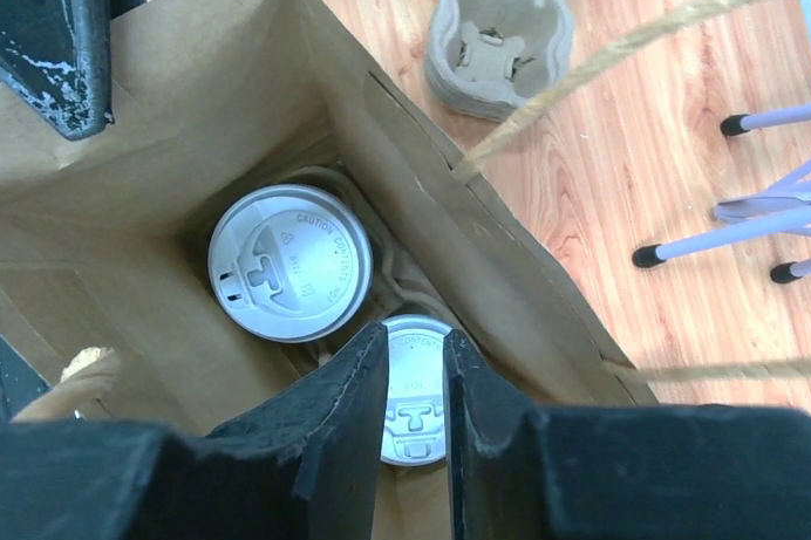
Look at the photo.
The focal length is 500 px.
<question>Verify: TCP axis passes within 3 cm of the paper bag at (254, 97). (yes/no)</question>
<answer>No.</answer>
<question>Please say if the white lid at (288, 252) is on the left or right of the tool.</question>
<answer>Left.</answer>
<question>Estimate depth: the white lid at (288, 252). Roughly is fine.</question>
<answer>27 cm.</answer>
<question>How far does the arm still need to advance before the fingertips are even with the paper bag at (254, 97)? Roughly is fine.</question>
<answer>9 cm.</answer>
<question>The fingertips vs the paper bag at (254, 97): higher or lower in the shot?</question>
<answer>Lower.</answer>
